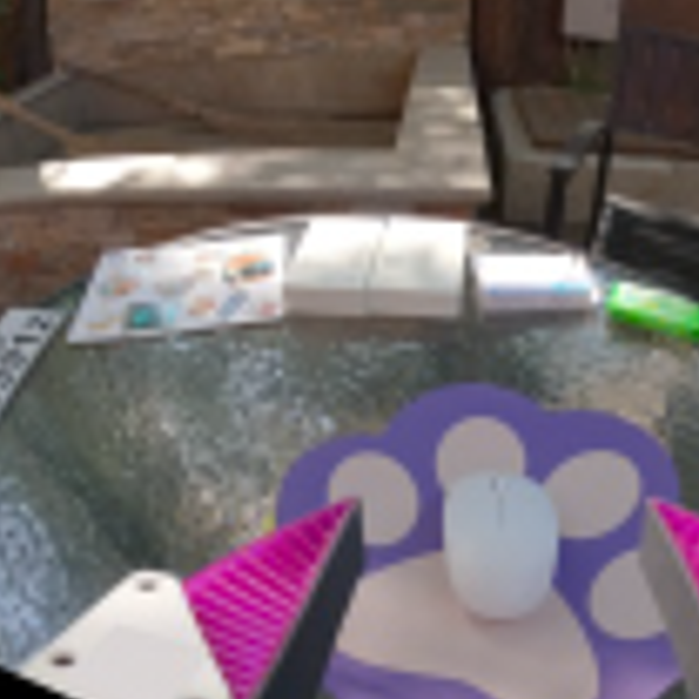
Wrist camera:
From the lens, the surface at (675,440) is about 35.8 cm away.
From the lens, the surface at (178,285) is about 55.1 cm away.
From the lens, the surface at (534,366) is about 43.1 cm away.
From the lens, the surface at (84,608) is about 30.1 cm away.
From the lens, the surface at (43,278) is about 172.7 cm away.
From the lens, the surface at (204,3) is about 279.1 cm away.
